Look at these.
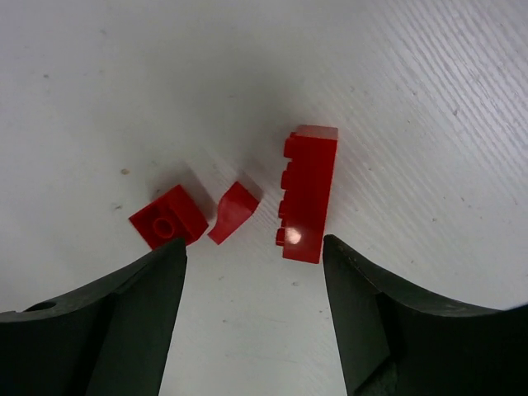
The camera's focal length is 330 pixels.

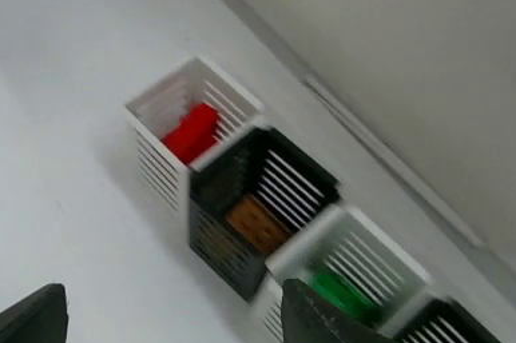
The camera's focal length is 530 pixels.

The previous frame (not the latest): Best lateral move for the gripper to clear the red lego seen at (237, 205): right.
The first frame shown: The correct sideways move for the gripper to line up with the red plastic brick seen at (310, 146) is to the right.
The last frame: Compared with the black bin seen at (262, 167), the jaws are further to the left in the image.
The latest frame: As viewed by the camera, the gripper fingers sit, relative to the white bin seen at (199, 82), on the left.
